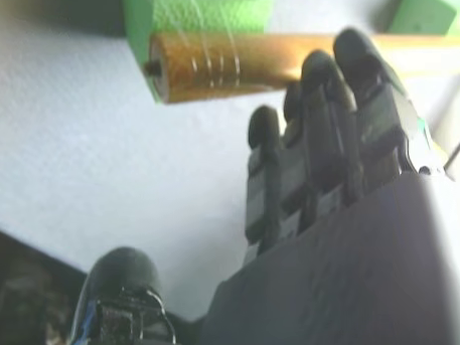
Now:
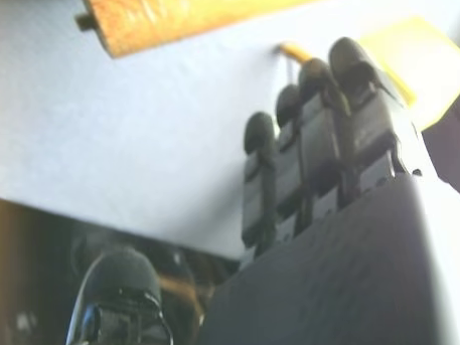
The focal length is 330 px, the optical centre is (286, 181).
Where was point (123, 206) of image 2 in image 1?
[97, 245]
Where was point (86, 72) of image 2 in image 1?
[108, 109]
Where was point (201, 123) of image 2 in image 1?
[198, 172]
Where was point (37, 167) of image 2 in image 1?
[29, 191]
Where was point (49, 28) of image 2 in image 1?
[89, 65]
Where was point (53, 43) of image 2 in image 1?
[88, 78]
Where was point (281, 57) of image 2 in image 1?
hidden
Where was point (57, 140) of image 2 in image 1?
[59, 167]
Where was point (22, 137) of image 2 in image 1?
[26, 159]
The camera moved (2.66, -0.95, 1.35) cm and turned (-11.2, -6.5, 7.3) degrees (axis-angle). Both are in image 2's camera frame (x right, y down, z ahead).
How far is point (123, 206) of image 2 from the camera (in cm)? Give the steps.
In image 1: (97, 245)
Lens distortion: small
With the camera's turn undone = (97, 245) rotated by (11.2, 6.5, -7.3) degrees = (152, 197)
Shift in x = 152 - 123 = 29 px
Pixels from centre = 152 - 286 = -134 px
Depth = (focal length * move right - pixels from centre * move ahead) / shift = (330 * 2.66 - (-134) * 1.35) / 29 = (877.8 - (-180.9)) / 29 = 1058.7 / 29 = 36.5 cm
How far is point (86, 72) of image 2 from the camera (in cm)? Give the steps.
In image 1: (108, 109)
Lens distortion: small
With the camera's turn undone = (108, 109) rotated by (11.2, 6.5, -7.3) degrees = (134, 65)
Shift in x = 134 - 86 = 48 px
Pixels from centre = 134 - 286 = -152 px
Depth = (focal length * move right - pixels from centre * move ahead) / shift = (330 * 2.66 - (-152) * 1.35) / 48 = (877.8 - (-205.2)) / 48 = 1083 / 48 = 22.6 cm
